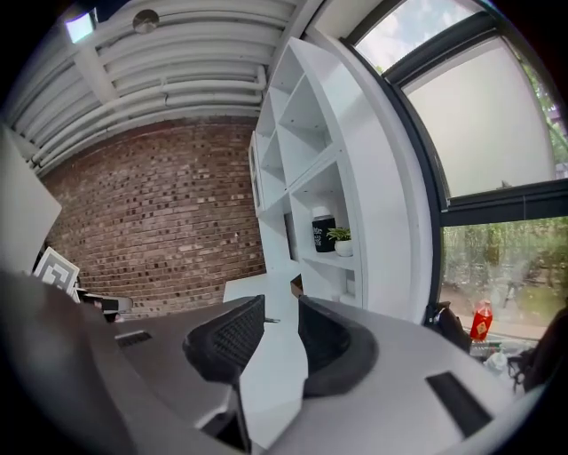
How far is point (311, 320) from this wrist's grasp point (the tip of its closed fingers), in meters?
0.037

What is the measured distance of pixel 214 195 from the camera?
1129mm

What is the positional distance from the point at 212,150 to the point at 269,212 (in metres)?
0.913

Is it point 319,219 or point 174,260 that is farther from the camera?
point 174,260

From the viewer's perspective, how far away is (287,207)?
34.37 inches

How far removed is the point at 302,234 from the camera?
1.639 ft

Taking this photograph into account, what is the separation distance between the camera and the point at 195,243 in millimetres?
1051

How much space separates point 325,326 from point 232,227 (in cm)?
121.3

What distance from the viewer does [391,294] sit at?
0.270m

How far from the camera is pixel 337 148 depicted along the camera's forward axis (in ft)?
0.841

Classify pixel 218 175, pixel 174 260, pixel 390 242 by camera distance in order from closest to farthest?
pixel 390 242
pixel 174 260
pixel 218 175

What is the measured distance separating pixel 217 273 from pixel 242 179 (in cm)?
90.3

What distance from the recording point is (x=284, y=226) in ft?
3.954

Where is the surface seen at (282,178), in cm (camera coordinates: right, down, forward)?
(-0.3, -37.3, 93.2)

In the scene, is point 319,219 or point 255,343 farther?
point 319,219

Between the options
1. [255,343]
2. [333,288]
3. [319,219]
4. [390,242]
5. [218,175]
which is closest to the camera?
[255,343]

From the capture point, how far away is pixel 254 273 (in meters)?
1.221

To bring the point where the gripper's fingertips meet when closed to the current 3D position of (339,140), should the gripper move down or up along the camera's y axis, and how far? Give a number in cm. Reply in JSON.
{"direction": "up", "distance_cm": 24.7}

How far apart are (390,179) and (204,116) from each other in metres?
1.792

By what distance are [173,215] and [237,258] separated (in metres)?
0.696

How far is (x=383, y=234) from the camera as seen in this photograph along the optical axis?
0.262 meters

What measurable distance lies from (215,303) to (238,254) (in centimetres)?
51.3

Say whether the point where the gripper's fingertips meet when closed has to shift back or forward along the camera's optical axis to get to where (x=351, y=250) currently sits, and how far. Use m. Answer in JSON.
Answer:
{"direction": "forward", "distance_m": 0.207}

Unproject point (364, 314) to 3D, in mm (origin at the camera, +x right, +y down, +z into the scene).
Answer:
(50, 52, 67)

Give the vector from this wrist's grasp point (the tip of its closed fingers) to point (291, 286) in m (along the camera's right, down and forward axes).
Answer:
(0.052, 0.248, 0.573)

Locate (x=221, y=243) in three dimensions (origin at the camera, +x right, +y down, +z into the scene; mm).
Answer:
(-550, 118, 1132)

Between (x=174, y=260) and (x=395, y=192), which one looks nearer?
(x=395, y=192)
